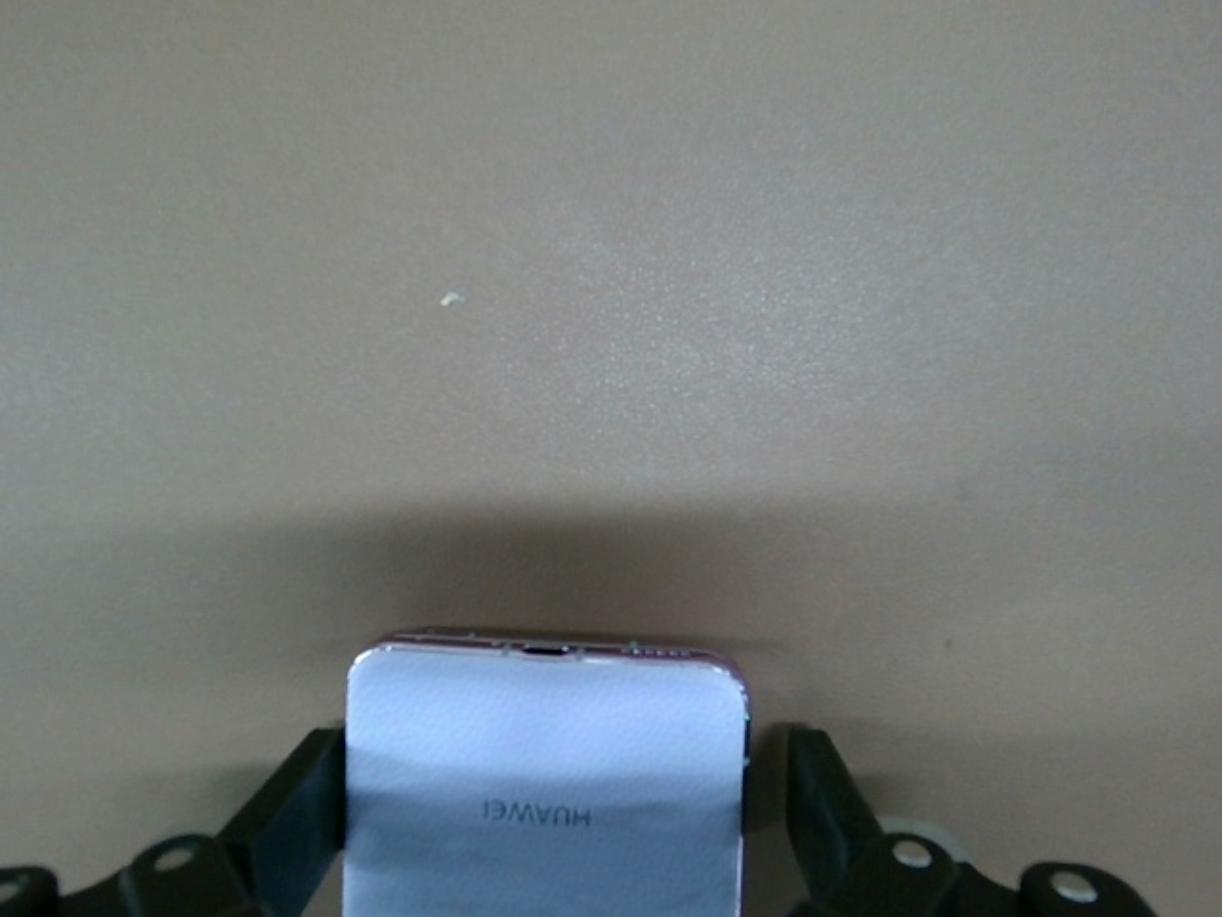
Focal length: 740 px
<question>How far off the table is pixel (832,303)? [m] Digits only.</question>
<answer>0.000</answer>
